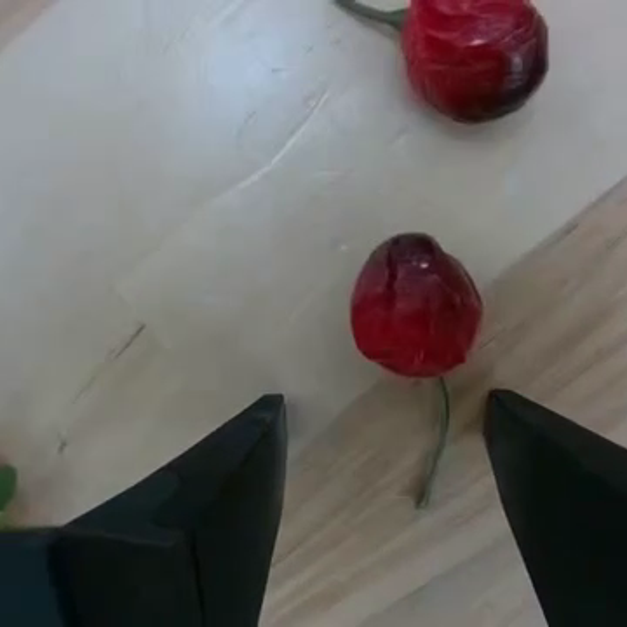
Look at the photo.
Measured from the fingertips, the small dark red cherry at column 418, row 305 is 3 centimeters away.
